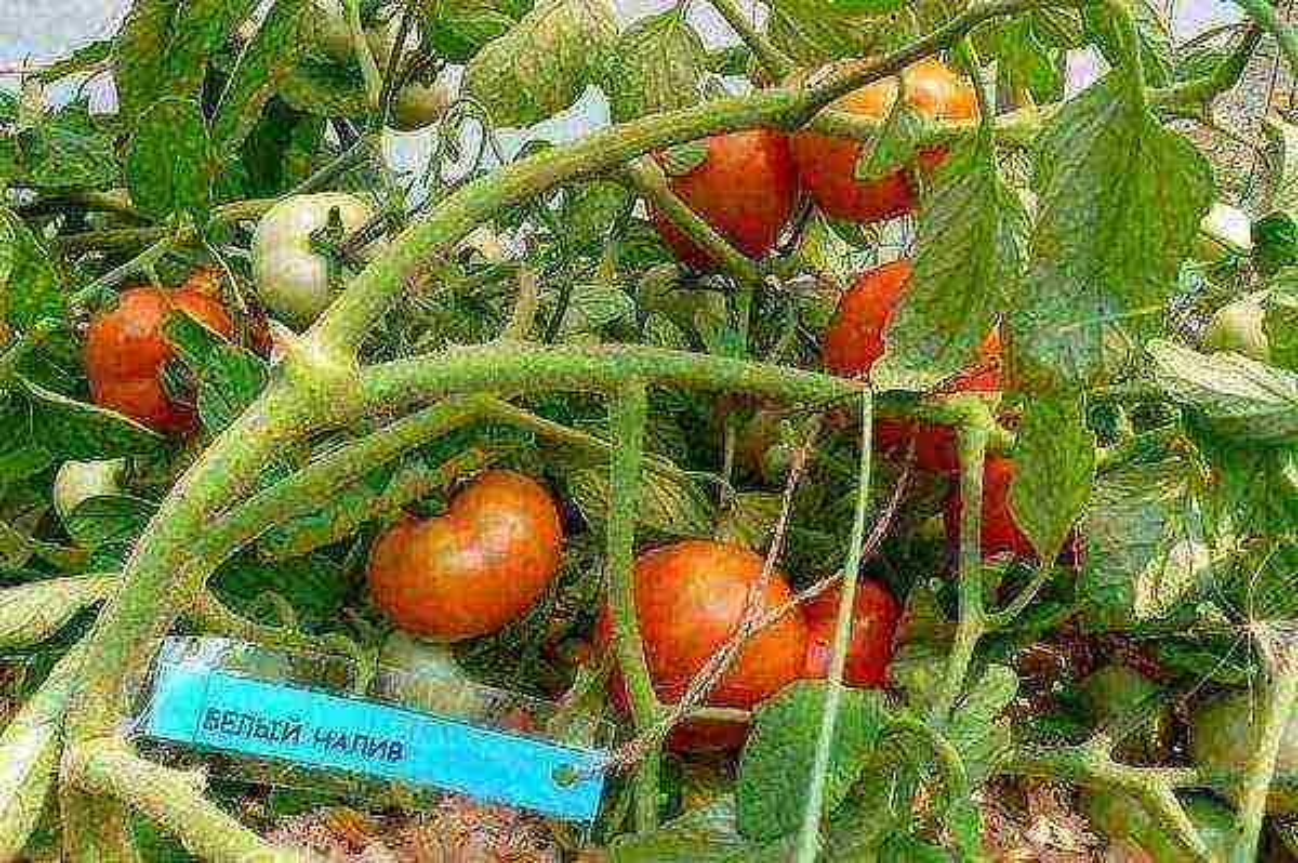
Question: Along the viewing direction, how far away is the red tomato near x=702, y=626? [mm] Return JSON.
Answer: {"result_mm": 836}

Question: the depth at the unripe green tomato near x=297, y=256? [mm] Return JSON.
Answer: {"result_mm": 937}

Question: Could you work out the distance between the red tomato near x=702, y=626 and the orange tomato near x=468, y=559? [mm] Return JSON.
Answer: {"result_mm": 83}

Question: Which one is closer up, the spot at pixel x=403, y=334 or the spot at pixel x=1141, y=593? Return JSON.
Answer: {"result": "spot at pixel x=1141, y=593"}

